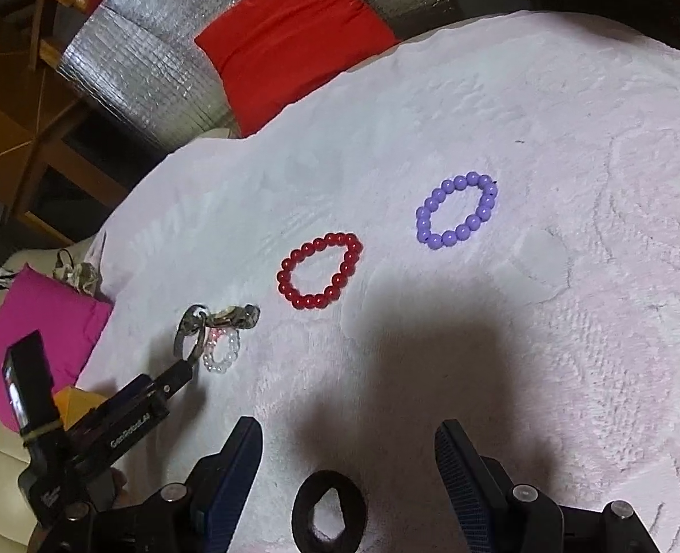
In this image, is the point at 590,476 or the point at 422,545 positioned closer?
the point at 590,476

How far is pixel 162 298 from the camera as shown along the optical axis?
1.410ft

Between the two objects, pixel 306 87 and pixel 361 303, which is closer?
pixel 361 303

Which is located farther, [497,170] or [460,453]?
[497,170]

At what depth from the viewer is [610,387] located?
11.2 centimetres

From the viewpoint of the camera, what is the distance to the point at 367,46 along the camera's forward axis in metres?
0.612

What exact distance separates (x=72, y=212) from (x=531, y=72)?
1.284 m

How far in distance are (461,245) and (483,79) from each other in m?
0.207

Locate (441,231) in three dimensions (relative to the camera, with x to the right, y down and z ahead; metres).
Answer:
(0.063, -0.029, 0.214)

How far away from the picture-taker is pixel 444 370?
163 millimetres

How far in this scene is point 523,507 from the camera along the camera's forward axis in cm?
5.9

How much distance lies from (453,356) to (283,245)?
0.600 feet

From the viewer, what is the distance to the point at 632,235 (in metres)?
0.138

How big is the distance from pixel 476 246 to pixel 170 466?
290 mm

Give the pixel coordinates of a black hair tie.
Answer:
(329, 516)

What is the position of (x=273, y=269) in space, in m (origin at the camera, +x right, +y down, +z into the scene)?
(-0.055, -0.007, 0.289)

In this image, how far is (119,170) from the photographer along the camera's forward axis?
36.74 inches

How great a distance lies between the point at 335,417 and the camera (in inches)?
7.15
